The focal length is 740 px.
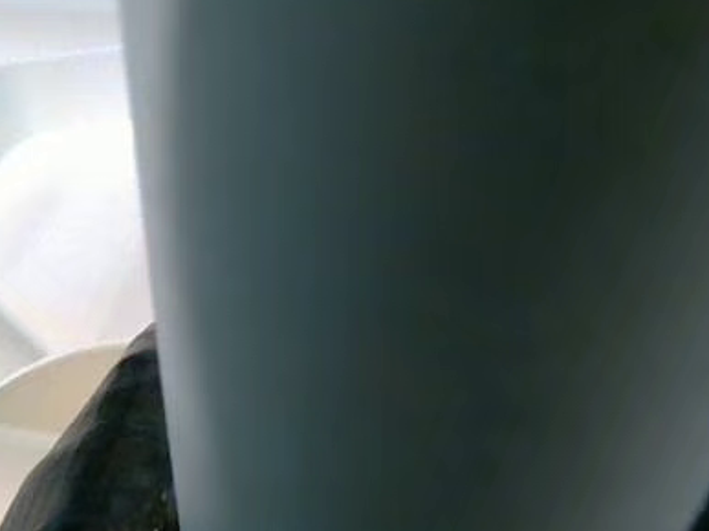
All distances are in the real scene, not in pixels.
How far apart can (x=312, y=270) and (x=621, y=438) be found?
2.5 centimetres

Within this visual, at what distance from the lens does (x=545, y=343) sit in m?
0.048

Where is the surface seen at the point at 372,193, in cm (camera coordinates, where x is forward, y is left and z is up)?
(4.4, -0.1, 0.4)

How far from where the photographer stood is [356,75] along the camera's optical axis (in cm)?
4.1

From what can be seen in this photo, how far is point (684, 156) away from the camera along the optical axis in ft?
0.143

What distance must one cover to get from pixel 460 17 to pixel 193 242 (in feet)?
0.081

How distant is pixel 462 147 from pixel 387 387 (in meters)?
0.017

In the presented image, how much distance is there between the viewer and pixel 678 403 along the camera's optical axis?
0.180 ft

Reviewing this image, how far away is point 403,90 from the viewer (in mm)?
41

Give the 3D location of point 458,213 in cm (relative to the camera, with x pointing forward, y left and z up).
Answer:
(4.4, -0.6, 0.3)

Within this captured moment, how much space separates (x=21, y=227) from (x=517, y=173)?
223mm

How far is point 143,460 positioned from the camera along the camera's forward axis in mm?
64

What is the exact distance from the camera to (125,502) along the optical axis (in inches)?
2.37

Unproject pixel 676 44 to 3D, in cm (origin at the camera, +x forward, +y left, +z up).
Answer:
(4.0, -1.7, 1.2)

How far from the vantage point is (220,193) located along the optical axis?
4.9cm

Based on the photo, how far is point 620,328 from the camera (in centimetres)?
4.9

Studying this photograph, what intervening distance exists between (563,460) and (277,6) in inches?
1.41

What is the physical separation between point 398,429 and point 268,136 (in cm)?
2.2
